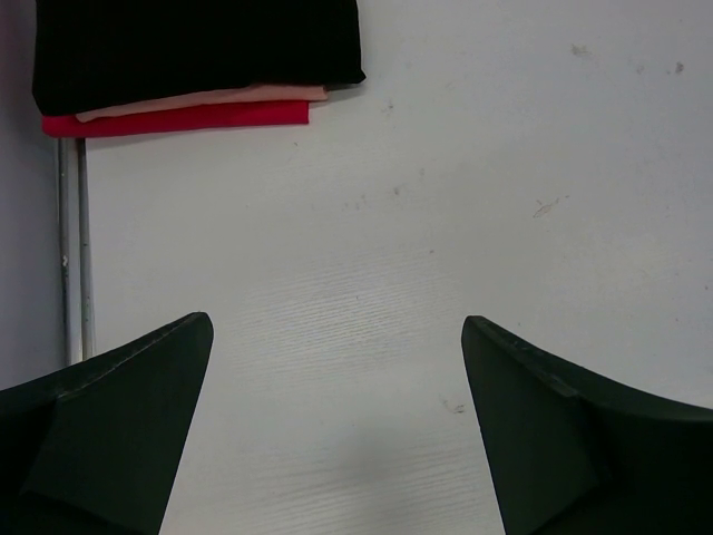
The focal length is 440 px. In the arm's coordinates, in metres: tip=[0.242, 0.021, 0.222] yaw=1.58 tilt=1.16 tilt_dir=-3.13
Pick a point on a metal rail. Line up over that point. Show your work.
Metal rail: at (72, 245)
Spot straight below the gripper: (349, 367)
Offset right in the picture ~ -0.256 m
Offset up in the picture ~ 0.110 m
Picture right, in the arm's axes = (cos(yaw), sin(yaw)) = (cos(1.58), sin(1.58)) = (-0.009, 1.000)
Picture up, in the arm's axes = (-sin(yaw), cos(yaw)) = (-1.000, -0.009)
Move = offset right * picture right + offset up * picture up = -0.256 * (-0.009, 1.000) + 0.110 * (-1.000, -0.009) = (-0.108, -0.257) m
New position = tip + move = (0.242, 0.021) + (-0.108, -0.257) = (0.134, -0.236) m
Length of the move = sqrt((-0.108)**2 + (-0.257)**2) = 0.279 m
Already lined up (within 0.02 m)? 0.279 >= 0.02, so no
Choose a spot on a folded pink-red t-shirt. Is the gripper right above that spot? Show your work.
Folded pink-red t-shirt: at (178, 118)
Spot straight below the gripper: (349, 367)
Offset right in the picture ~ -0.155 m
Offset up in the picture ~ 0.218 m
Picture right, in the arm's axes = (cos(yaw), sin(yaw)) = (cos(1.58), sin(1.58)) = (-0.009, 1.000)
Picture up, in the arm's axes = (-sin(yaw), cos(yaw)) = (-1.000, -0.009)
Move = offset right * picture right + offset up * picture up = -0.155 * (-0.009, 1.000) + 0.218 * (-1.000, -0.009) = (-0.217, -0.157) m
New position = tip + move = (0.242, 0.021) + (-0.217, -0.157) = (0.025, -0.136) m
Length of the move = sqrt((-0.217)**2 + (-0.157)**2) = 0.268 m
Lined up (within 0.02 m)? 0.268 >= 0.02, so no
